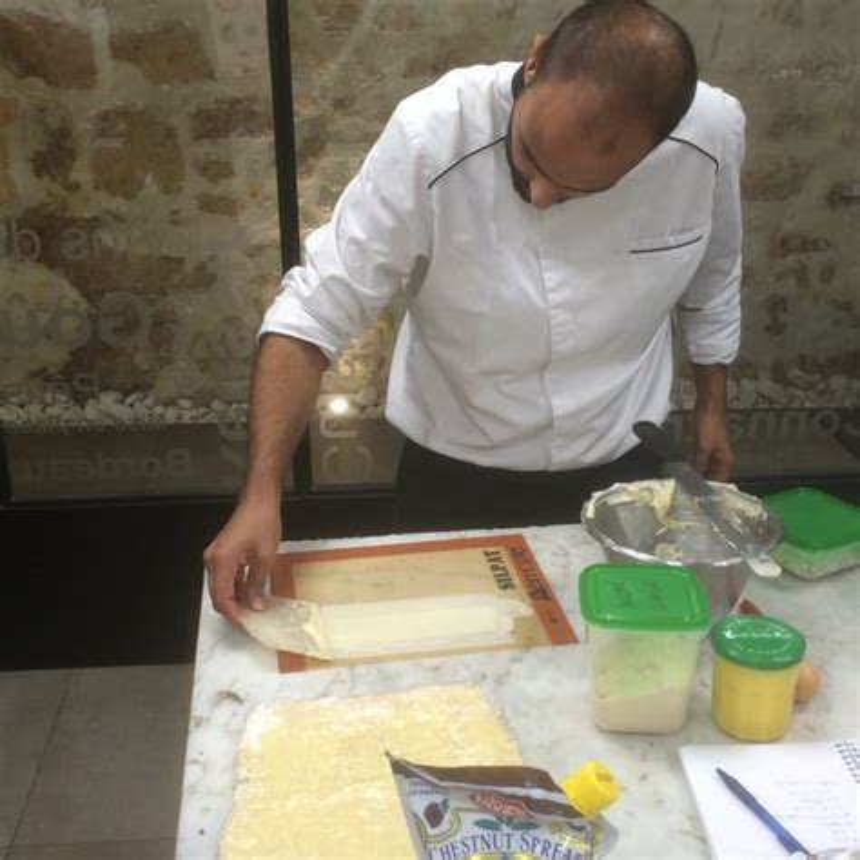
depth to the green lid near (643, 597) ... 1.83 m
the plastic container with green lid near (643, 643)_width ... 0.12 m
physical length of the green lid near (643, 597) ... 0.14 m
